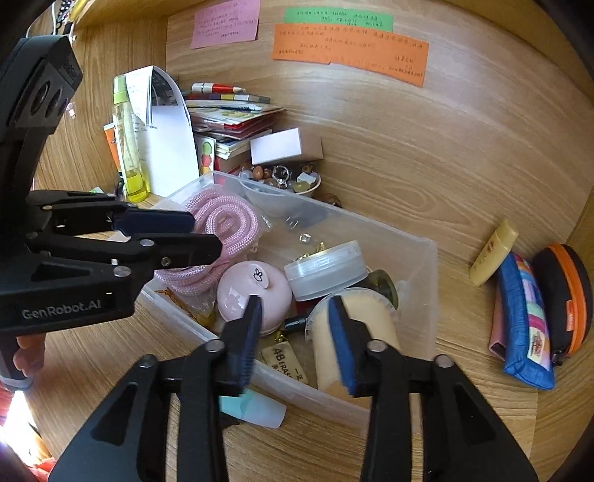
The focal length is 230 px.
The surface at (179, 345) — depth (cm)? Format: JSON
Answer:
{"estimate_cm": 17.0}
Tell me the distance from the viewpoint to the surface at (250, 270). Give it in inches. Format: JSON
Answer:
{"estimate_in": 6.6}
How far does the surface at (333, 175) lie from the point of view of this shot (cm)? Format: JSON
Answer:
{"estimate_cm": 31.9}
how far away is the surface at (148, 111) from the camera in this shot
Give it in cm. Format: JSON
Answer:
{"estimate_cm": 17.3}
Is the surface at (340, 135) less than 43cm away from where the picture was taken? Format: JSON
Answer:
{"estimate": true}
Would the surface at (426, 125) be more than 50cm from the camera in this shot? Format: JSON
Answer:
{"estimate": false}
